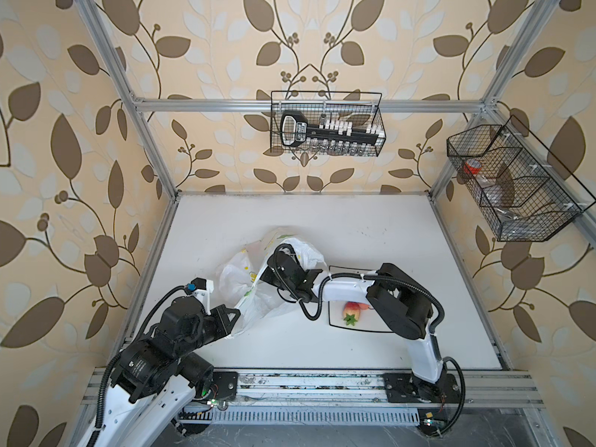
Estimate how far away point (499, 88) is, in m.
0.87
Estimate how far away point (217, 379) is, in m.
0.76
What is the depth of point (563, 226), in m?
0.65
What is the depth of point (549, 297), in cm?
71.9
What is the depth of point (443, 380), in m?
0.65
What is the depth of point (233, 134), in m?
1.04
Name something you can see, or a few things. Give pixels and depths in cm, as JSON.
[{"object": "aluminium base rail", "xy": [257, 398], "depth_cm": 73.7}, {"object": "aluminium corner post", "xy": [444, 177], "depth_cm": 117.2}, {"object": "black socket tool set", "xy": [295, 131], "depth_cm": 86.3}, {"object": "red capped clear bottle", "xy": [474, 166], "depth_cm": 89.2}]
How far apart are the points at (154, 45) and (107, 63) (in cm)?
15.2
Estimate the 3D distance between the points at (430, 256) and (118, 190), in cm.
113.5
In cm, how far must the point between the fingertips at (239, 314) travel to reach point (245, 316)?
4.8
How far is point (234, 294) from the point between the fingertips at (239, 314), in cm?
10.1
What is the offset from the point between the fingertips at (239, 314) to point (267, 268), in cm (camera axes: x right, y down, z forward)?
6.9, -10.9, 4.6
